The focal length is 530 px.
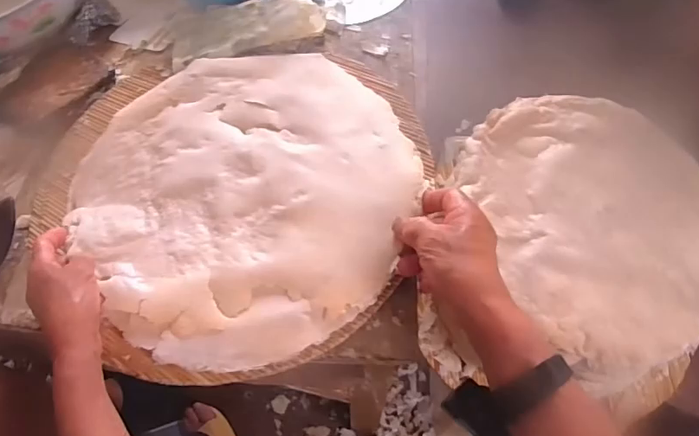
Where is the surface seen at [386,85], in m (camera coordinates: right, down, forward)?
(0.042, -0.155, 0.607)

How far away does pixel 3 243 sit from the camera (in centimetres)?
47.4

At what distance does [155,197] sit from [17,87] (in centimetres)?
32.6

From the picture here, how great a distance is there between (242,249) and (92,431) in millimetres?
204

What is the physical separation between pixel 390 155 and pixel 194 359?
0.852ft

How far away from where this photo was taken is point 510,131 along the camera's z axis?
1.994 ft

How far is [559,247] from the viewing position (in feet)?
1.767

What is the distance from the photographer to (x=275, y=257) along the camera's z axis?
1.494ft

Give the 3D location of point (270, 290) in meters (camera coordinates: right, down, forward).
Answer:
(-0.067, 0.061, 0.443)

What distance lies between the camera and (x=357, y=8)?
2.264ft

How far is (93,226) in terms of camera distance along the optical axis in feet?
1.534

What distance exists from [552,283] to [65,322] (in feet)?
1.492

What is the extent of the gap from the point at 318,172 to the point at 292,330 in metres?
0.151

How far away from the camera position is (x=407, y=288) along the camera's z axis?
469mm

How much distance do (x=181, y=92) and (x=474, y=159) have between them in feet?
1.107

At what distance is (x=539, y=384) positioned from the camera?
33.8 cm

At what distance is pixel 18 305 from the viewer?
461mm

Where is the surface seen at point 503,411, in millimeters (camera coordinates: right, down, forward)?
(111, 141, 358)
